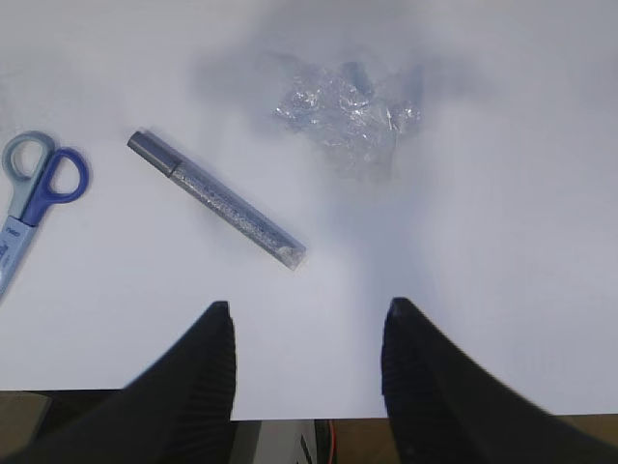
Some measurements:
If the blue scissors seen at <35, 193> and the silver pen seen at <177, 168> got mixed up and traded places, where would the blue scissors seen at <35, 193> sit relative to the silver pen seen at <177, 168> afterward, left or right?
Right

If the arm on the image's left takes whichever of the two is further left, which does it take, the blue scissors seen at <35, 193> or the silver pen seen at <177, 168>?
The blue scissors

